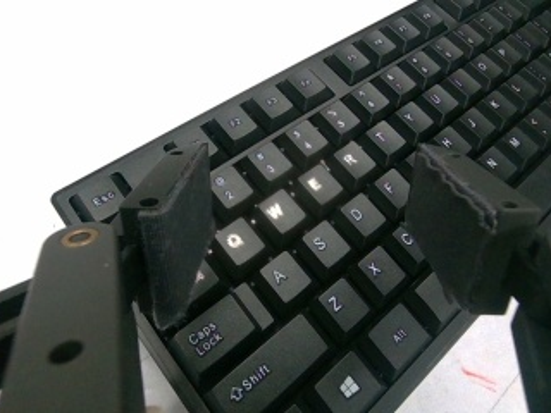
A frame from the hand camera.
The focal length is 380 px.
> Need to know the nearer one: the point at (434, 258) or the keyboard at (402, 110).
point at (434, 258)
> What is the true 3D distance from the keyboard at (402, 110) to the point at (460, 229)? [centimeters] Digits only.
9.3
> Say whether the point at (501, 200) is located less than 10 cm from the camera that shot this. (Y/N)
Y.
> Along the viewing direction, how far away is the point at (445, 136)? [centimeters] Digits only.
15.9
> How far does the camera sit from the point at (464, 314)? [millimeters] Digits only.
132
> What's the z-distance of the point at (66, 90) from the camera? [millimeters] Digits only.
172
